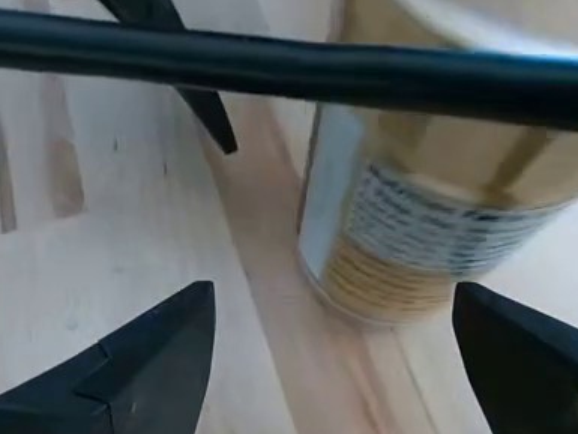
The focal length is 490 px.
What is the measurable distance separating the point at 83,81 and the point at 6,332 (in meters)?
0.099

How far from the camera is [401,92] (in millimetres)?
56

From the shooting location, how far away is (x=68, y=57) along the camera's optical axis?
61 mm

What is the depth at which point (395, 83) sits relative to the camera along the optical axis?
0.183 feet

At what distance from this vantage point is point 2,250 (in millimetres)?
156

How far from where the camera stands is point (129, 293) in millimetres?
151

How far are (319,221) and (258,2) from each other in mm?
140

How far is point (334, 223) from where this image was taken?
0.369ft

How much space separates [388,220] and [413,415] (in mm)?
74

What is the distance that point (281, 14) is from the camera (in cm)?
21.5

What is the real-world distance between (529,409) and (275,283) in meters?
0.090

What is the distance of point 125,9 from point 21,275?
8.9 centimetres

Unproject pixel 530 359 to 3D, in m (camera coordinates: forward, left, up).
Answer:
(0.077, -0.038, -0.023)

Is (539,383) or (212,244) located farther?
(212,244)

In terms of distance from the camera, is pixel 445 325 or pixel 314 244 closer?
pixel 314 244

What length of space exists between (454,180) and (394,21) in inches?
1.06

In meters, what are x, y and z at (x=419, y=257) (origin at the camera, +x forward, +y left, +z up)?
(0.104, -0.028, -0.009)

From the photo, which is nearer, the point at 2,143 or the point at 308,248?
the point at 308,248

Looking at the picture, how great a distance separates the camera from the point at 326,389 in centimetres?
14.2

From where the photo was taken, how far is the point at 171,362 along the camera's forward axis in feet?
0.255

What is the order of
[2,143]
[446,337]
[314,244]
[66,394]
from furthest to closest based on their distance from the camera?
[2,143], [446,337], [314,244], [66,394]

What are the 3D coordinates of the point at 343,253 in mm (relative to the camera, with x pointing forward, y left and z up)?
(118, -13, -9)

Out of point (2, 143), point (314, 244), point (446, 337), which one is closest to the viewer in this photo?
point (314, 244)
